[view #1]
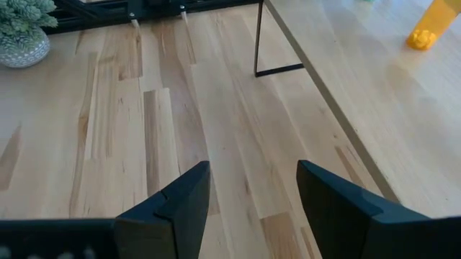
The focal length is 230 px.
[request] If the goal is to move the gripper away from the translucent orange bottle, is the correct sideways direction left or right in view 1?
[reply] left
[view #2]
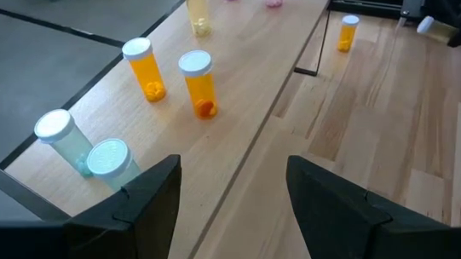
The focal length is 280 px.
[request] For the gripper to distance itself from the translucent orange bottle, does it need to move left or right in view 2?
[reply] right
